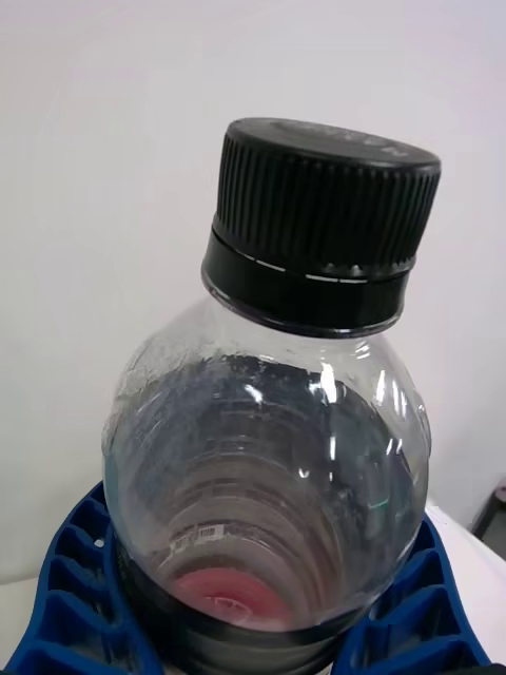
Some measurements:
I want to know how far the spot at pixel (17, 500) is from the camera. In mm, please. 430 mm
please estimate depth for the spot at pixel (148, 209)
In mm, please. 381 mm
Quick one: depth of the spot at pixel (416, 83)? In mm, please. 481 mm
Find the depth of the spot at pixel (143, 56). In mm, please. 326 mm
I'm checking: the spot at pixel (183, 61) further than 260 mm from the camera? Answer yes or no. Yes
At what distance from the camera does the spot at pixel (115, 186) appear? In mm, please. 357 mm
I want to know how far the spot at pixel (148, 209) is from the spot at pixel (183, 61). In mm, please. 124 mm
From the camera, how far is the spot at pixel (92, 160)? In mm, please. 339 mm
